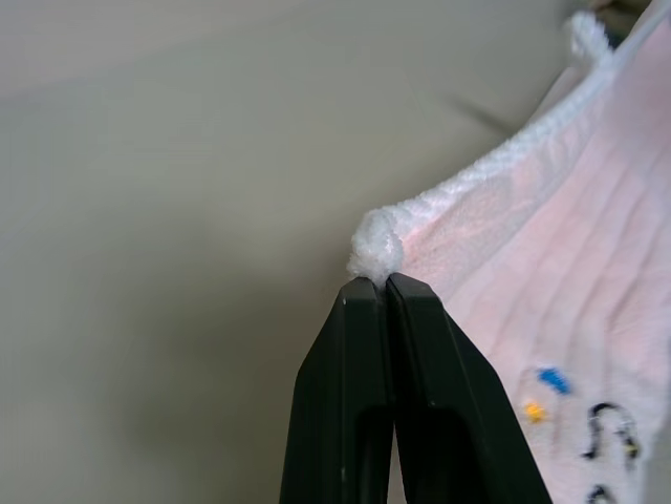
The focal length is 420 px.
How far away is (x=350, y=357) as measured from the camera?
64mm

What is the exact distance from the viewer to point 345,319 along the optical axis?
0.233 ft

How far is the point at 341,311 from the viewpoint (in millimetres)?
74

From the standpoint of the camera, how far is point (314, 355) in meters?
0.069

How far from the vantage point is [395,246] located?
97mm

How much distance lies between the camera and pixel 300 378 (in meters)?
0.066

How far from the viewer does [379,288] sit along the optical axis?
9.0 cm

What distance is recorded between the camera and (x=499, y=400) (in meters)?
0.061
